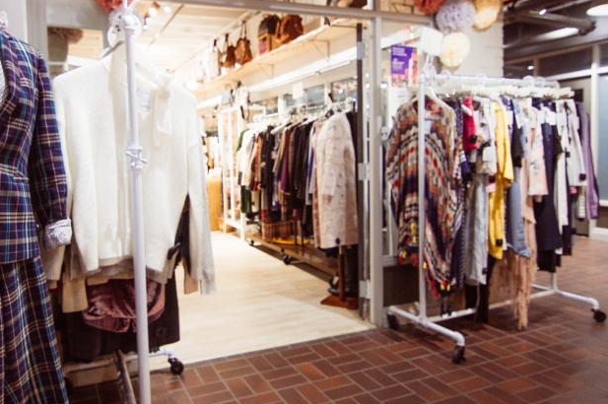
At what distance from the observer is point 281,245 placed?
6.09 m

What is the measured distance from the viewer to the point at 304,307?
4.38 metres

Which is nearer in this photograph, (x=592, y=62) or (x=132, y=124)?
(x=132, y=124)

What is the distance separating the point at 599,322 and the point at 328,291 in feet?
7.20

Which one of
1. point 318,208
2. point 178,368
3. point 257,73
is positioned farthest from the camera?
point 257,73

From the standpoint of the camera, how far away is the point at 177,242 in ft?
6.52

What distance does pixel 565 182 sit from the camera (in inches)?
151

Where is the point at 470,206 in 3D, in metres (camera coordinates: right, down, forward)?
(1.14, 0.02, 3.53)

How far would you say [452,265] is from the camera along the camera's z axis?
3.46 meters

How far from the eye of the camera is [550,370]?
324 cm

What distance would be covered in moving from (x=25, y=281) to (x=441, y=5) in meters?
3.51

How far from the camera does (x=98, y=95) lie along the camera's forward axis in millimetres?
1765

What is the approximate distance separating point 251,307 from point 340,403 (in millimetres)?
1744

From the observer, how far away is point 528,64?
29.4 ft

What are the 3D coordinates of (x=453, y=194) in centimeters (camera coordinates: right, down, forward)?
(98, -6, 335)

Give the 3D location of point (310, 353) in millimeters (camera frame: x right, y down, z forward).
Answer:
(28, 1042, 3396)

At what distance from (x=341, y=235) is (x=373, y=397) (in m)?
1.68

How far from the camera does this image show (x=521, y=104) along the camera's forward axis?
3689 millimetres

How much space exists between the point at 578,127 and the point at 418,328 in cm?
200

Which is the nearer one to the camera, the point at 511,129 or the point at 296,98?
the point at 511,129

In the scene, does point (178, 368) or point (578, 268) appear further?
point (578, 268)

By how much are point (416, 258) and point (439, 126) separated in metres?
1.01

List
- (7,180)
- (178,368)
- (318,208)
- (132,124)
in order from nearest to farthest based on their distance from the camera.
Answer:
(7,180)
(132,124)
(178,368)
(318,208)
